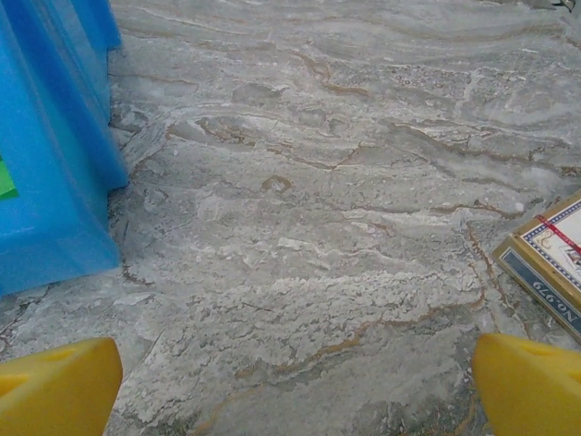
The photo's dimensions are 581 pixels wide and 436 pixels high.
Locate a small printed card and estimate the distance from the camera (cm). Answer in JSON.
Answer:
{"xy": [551, 259], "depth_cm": 14.2}

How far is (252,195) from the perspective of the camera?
18.4cm

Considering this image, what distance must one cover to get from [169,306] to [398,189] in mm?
124

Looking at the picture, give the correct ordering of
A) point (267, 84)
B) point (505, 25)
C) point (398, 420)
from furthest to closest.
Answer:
point (505, 25) > point (267, 84) > point (398, 420)

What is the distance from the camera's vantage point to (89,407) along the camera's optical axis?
0.268 ft

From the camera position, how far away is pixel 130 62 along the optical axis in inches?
9.91

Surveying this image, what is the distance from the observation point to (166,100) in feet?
0.749

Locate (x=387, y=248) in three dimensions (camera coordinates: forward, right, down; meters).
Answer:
(0.167, 0.045, 0.014)

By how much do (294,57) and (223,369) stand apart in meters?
0.211

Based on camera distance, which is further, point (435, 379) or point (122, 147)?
point (122, 147)

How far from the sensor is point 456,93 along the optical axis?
0.765 feet

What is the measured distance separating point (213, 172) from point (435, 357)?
0.447ft

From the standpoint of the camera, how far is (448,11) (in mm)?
297

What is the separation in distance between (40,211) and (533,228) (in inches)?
7.18

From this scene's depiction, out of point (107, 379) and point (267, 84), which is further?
point (267, 84)

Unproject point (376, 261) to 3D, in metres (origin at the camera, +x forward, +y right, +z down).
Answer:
(0.162, 0.039, 0.020)

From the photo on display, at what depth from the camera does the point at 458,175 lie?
19.2cm

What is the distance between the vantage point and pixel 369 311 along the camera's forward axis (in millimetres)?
149
